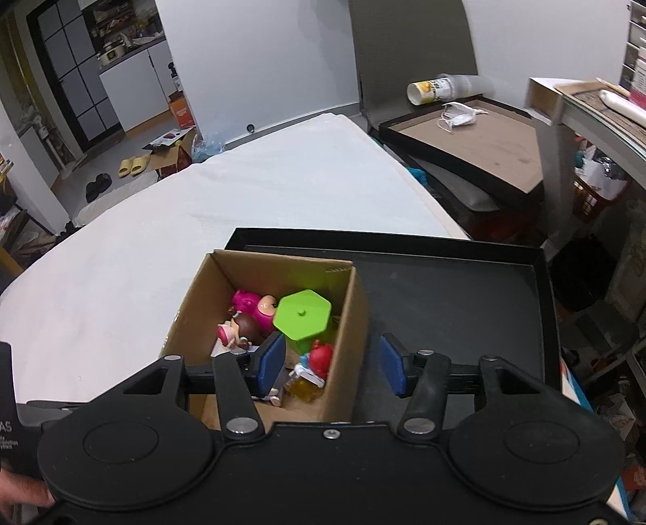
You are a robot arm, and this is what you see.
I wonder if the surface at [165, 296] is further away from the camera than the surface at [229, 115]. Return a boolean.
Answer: False
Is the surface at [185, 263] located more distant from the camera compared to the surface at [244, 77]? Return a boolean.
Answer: False
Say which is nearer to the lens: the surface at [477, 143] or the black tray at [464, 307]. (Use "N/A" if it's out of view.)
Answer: The black tray at [464, 307]
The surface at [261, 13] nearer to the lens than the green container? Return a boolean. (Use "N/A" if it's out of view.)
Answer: False
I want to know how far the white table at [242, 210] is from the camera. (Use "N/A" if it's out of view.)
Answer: 48.8 cm
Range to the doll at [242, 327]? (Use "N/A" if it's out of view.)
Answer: 28.1 cm
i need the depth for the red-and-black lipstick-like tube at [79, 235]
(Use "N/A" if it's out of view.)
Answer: N/A
